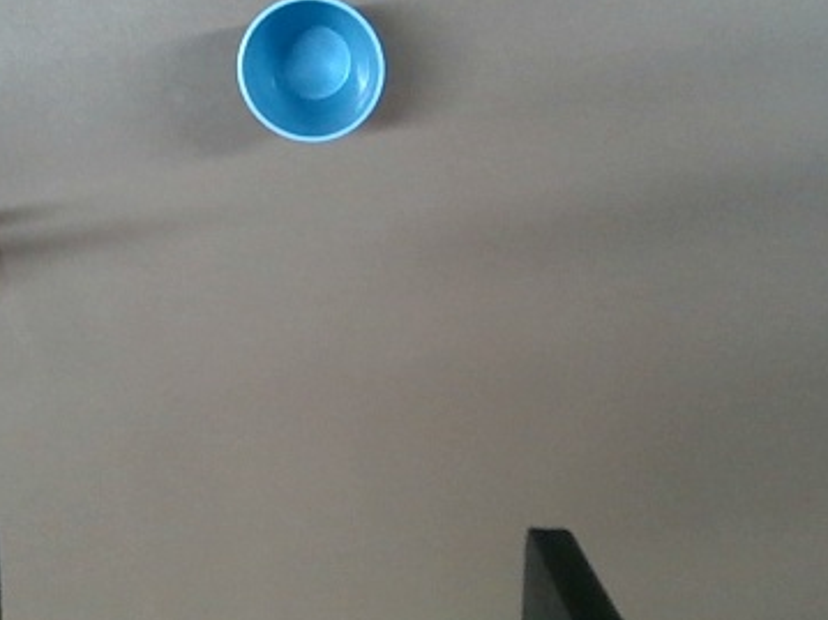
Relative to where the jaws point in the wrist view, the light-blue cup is 14.7 cm up.
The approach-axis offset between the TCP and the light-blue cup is 42.4 cm.
